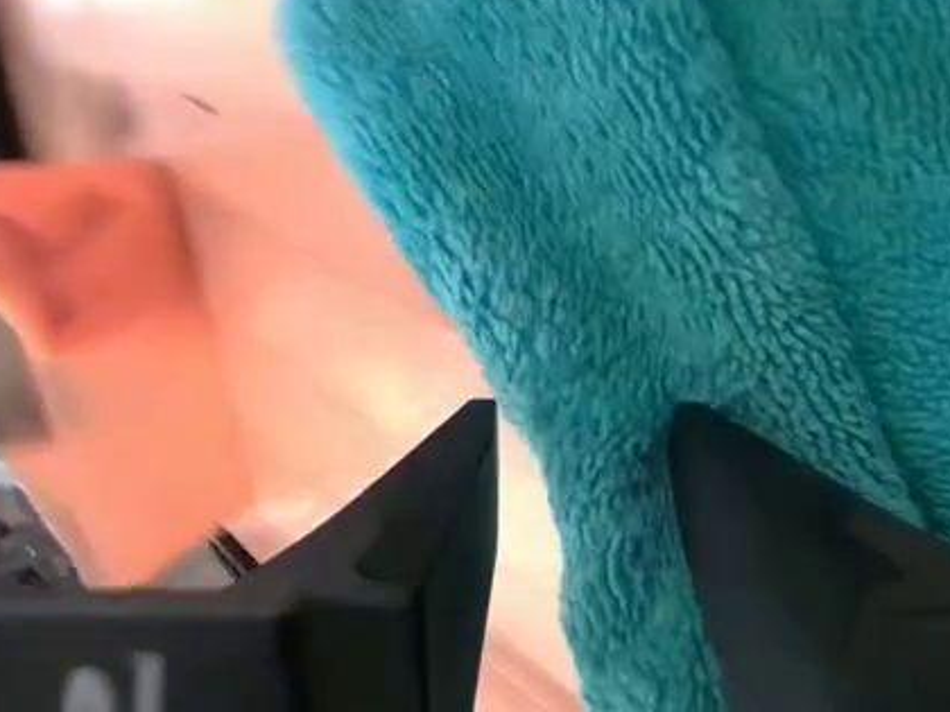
The teal towel located at [586, 554]: lateral and vertical shift needed to align the TCP in cm? Write numbers in words. -> Left zero centimetres, then down two centimetres.
